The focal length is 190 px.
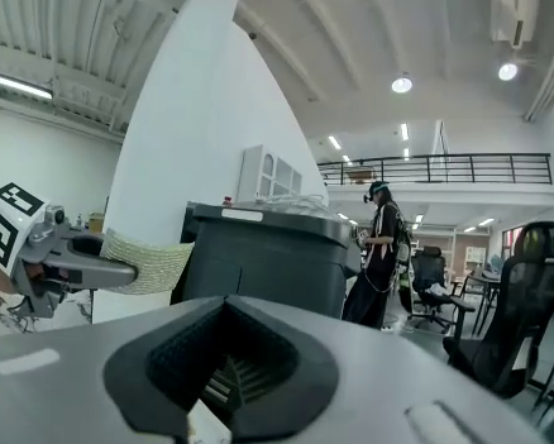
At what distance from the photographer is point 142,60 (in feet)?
3.654

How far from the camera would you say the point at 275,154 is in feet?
6.807

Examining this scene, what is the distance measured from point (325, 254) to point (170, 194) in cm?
49.4

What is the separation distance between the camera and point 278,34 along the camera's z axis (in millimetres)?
3248

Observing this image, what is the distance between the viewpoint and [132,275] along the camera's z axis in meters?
0.162

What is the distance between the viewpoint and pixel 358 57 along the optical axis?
3.689 m

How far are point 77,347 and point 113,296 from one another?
60.1cm

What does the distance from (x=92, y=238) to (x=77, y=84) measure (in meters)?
2.761

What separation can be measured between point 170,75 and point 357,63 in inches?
211.53

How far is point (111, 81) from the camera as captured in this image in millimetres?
1409

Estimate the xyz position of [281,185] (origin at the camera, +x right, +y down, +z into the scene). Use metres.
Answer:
(0.059, -0.424, 2.224)

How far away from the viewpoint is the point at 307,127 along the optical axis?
18.405 feet

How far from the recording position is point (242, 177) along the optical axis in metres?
1.939

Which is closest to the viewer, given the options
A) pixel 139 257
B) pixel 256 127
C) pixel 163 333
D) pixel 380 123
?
pixel 163 333

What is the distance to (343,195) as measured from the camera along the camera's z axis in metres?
5.509

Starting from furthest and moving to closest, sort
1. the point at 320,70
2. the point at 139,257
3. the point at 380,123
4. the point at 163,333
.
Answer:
1. the point at 380,123
2. the point at 320,70
3. the point at 139,257
4. the point at 163,333

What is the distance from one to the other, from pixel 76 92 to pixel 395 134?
281.00 inches

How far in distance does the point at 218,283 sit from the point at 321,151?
627.2 cm

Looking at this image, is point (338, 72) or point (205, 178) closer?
point (205, 178)

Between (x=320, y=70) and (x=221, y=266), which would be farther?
(x=320, y=70)

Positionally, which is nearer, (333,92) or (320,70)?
(320,70)

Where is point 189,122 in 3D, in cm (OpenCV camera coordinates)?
(-29.5, -35.2, 56.1)

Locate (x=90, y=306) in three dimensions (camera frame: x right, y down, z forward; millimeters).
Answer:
(-752, 393, 534)
